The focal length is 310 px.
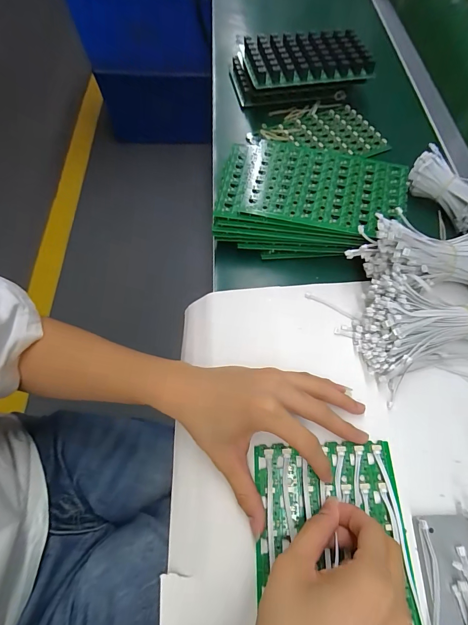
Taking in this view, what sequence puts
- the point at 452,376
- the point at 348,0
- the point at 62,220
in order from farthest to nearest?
the point at 62,220
the point at 348,0
the point at 452,376

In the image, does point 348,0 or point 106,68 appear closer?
point 348,0

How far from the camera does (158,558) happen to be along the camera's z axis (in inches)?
12.05

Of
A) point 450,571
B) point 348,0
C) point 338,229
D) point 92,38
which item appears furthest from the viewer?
point 92,38

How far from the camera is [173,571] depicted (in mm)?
242

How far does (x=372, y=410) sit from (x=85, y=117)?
2148 millimetres

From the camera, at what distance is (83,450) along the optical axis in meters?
0.40

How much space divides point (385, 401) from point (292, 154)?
0.31 metres

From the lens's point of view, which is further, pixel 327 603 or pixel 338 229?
pixel 338 229

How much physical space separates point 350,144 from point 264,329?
12.17 inches

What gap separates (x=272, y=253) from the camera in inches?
15.03

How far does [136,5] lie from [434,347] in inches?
59.06

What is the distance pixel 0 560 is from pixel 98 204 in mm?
1883

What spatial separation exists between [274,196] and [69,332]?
0.904ft

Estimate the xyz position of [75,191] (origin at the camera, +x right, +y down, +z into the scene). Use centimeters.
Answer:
(-89.2, -67.8, 203.7)

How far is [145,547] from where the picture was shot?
1.045ft

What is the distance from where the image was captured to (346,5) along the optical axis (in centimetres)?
76.1

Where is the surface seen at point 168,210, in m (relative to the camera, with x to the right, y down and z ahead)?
(-0.325, -0.520, 1.789)

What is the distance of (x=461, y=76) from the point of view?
2.936 ft

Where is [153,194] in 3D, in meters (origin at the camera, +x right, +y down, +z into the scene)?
(-0.392, -0.584, 1.752)

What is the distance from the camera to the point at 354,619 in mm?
141

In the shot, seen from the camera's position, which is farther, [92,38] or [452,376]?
[92,38]

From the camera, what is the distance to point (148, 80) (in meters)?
1.47
